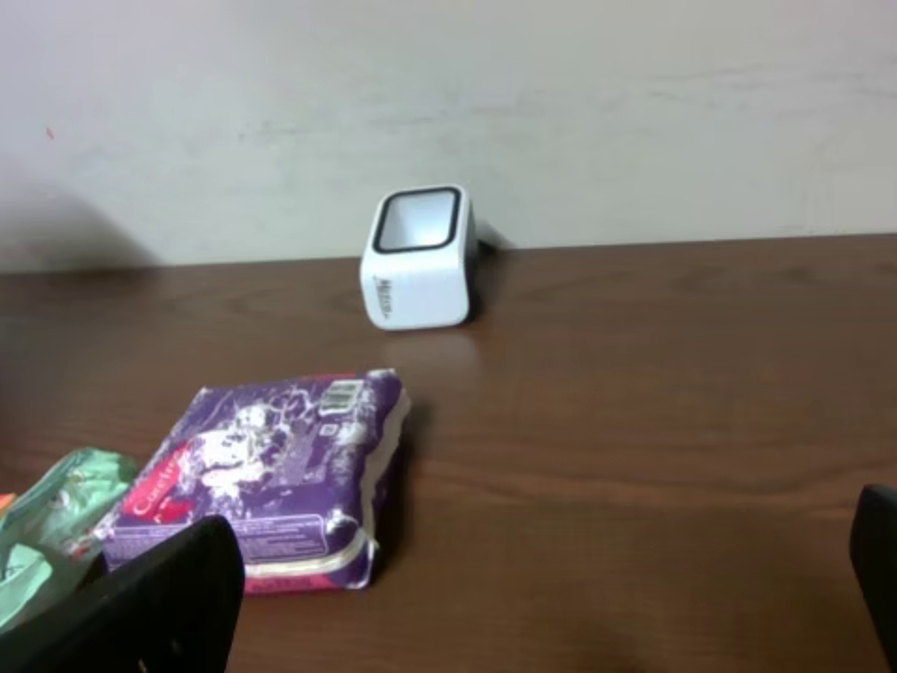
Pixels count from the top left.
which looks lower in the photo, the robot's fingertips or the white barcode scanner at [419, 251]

The robot's fingertips are lower in the photo.

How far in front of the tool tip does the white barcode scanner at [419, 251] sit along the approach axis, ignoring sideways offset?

0.405 metres.

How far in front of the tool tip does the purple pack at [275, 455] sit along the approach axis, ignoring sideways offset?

0.175 metres.

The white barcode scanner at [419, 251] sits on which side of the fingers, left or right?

Left, that's it.

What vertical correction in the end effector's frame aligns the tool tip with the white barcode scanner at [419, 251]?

The gripper should go 0.073 metres down.

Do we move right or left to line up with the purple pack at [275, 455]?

Going by the photo, left.

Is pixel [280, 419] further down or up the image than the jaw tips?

Pixel [280, 419] is further up in the image.

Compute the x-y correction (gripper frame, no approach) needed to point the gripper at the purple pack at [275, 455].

It's 0.127 metres left and 0.108 metres down in the gripper's frame.

